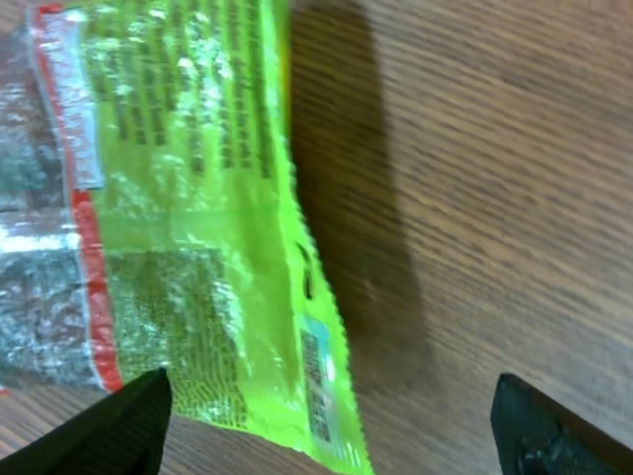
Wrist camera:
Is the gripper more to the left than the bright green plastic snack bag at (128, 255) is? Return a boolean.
False
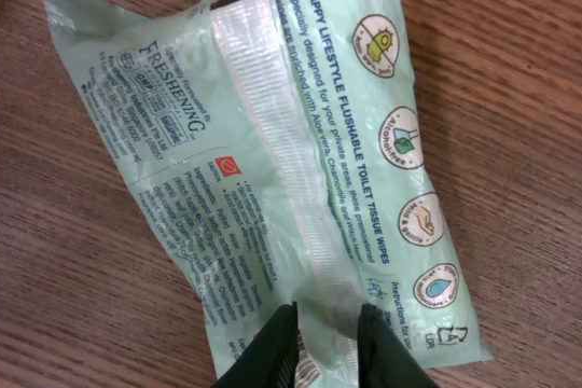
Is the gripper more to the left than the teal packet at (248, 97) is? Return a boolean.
False
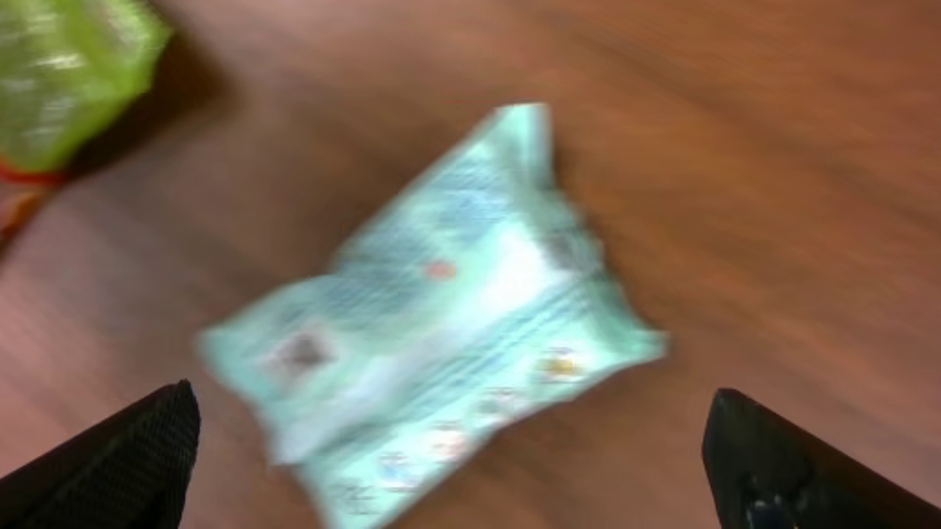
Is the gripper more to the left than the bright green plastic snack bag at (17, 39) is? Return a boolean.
False
